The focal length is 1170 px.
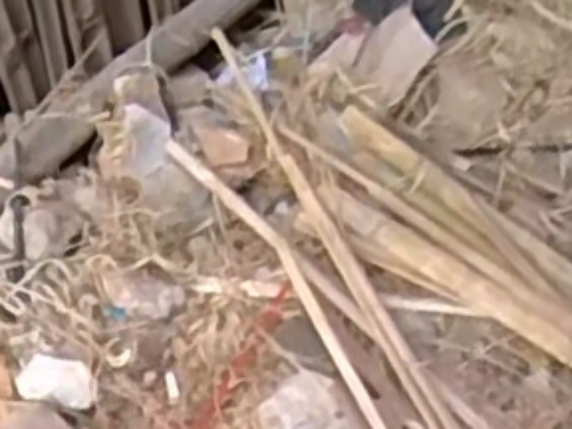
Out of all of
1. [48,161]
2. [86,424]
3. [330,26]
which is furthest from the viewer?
[330,26]

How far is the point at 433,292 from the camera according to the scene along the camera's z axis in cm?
100.8

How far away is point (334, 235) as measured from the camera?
1.030 meters

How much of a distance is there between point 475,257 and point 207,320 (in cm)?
23.5

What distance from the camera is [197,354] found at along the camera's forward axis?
0.969m

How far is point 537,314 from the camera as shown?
3.160 ft

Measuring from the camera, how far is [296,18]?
1.286 metres

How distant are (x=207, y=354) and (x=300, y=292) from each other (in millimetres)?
93

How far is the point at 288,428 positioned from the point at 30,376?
8.21 inches

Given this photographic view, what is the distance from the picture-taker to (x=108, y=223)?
3.488 ft

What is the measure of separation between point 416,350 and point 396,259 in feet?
0.305

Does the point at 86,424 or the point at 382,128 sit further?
the point at 382,128

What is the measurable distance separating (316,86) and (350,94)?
1.69 inches

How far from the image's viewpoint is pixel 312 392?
93.3 cm

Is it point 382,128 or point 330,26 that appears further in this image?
point 330,26

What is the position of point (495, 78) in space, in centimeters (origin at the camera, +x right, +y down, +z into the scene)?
(21.5, -14.0, 121.1)

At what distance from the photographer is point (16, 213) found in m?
1.023

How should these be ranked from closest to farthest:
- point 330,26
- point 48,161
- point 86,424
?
point 86,424, point 48,161, point 330,26

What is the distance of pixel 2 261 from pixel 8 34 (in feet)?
0.674

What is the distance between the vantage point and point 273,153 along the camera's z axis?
1122mm

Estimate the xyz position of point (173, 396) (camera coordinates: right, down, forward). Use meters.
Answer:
(-0.091, 0.148, 0.943)

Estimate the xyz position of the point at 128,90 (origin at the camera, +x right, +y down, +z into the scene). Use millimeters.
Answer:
(-151, -118, 1110)
